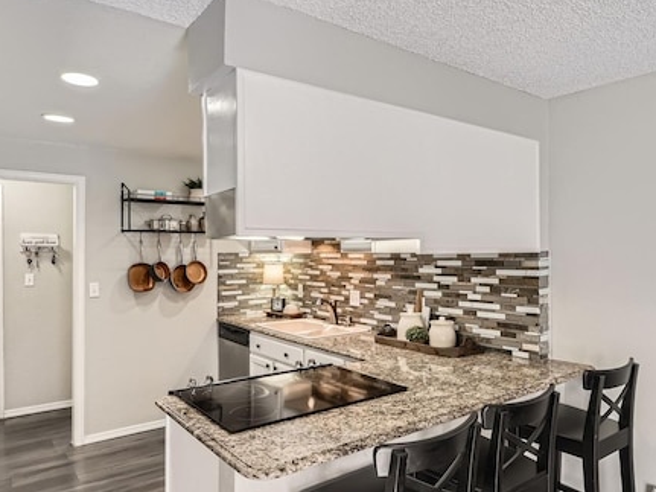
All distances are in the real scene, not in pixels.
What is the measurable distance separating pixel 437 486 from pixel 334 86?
1391 millimetres

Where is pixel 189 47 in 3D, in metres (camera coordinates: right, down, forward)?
(-0.51, -0.73, 1.92)

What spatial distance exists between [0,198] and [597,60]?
484 centimetres

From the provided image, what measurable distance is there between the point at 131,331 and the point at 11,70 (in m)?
2.33

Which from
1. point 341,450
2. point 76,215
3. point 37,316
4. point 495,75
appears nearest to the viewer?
point 341,450

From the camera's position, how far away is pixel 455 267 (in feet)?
9.77

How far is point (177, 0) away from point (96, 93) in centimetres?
116

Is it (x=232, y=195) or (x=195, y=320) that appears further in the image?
(x=195, y=320)

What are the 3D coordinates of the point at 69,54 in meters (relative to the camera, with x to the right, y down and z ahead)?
(-1.06, -0.79, 2.16)

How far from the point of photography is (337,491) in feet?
5.28

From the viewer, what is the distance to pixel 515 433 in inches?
71.0

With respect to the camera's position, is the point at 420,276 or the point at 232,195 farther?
the point at 420,276

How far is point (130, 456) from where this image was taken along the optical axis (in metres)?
3.71

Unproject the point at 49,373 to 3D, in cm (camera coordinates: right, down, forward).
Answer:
(-262, 121, 491)

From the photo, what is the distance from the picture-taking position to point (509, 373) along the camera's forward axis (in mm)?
2339

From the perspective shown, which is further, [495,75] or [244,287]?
[244,287]

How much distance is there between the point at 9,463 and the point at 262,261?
2361 mm

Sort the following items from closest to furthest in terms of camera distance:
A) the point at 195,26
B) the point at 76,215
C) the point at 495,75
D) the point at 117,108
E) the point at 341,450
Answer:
the point at 341,450, the point at 195,26, the point at 495,75, the point at 117,108, the point at 76,215

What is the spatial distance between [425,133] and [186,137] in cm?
202

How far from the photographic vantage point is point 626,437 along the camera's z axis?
205 centimetres

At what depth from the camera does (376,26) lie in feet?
6.21

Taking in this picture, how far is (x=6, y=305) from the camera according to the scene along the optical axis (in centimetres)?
473

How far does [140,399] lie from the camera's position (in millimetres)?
4196
